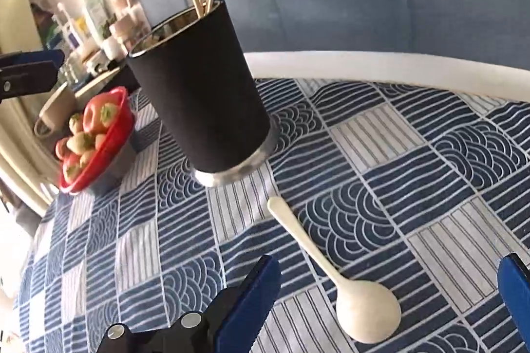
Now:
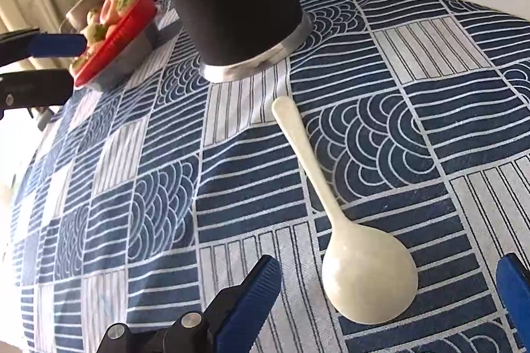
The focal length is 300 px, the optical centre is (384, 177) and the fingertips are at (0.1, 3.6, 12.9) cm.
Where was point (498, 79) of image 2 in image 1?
[430, 152]
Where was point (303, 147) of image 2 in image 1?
[299, 233]
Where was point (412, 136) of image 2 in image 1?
[375, 212]
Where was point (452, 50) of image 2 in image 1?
[393, 135]
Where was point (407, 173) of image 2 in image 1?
[377, 239]
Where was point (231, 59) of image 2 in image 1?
[220, 166]
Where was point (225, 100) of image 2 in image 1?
[225, 202]
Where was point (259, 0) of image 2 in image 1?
[238, 118]
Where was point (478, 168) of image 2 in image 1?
[426, 225]
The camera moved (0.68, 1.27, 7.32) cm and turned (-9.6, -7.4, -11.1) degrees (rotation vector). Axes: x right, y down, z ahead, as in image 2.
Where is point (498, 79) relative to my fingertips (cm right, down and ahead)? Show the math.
Same point in image 1: (430, 152)
Lens distortion: too large to triangulate
Depth by eye ≈ 19.6 cm
Right of the camera ≈ 8.1 cm
Down from the camera ≈ -7.0 cm
Offset = (right, down, depth) - fingertips = (8.1, -7.0, 19.6) - (0.1, 3.6, 12.9) = (8.0, -10.6, 6.7) cm
Would closing now pinch that exact spot? no
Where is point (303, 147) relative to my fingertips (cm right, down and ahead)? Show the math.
Same point in image 1: (299, 233)
Lens distortion: small
Without the rotation = (299, 233) rotated by (9.6, 7.4, 11.1) degrees = (336, 169)
Disparity in x = 336 - 303 = 33 px
Pixels from centre = 336 - 384 = -48 px
Depth = (focal length × move right - pixels from centre × move ahead) / disparity = (300 × 0.68 - (-48) × 7.32) / 33 = (204 - (-351.36)) / 33 = 555.36 / 33 = 16.8 cm
Right of the camera ≈ -4.7 cm
Down from the camera ≈ -1.7 cm
Offset = (right, down, depth) - fingertips = (-4.7, -1.7, 16.8) - (0.1, 3.6, 12.9) = (-4.8, -5.3, 3.9) cm
Would closing now pinch that exact spot? no
